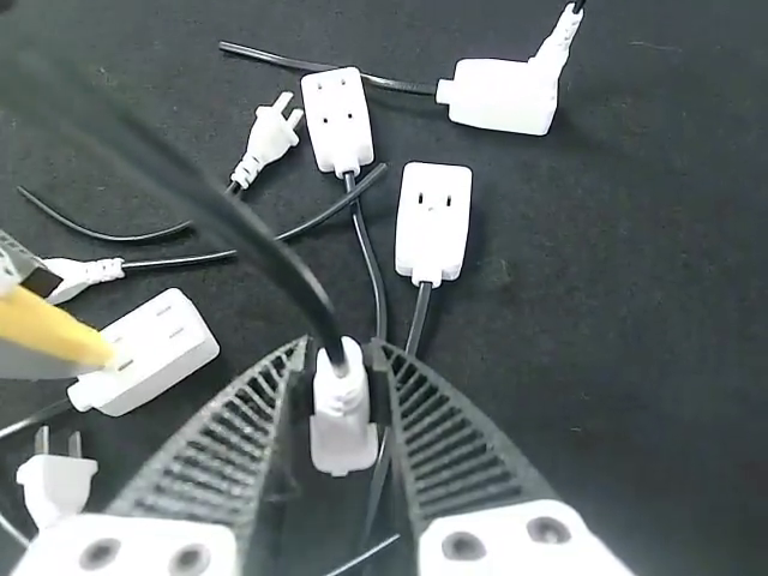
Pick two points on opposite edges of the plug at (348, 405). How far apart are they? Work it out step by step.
True span ≈ 1.2 cm
Edges: (314, 409), (369, 404)
Apparent span = √((369 − 314)² + (409 − 404)²) = 55 px
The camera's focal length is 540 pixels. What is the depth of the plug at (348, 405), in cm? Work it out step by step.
Depth = focal length × true span / apparent span = 540 × 1.2 / 55 = 11.8 cm
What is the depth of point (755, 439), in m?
0.192
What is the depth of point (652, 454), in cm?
19.3
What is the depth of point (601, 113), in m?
0.268
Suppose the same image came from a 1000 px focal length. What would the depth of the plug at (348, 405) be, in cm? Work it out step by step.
Depth = focal length × true span / apparent span = 1000 × 1.2 / 55 = 21.8 cm
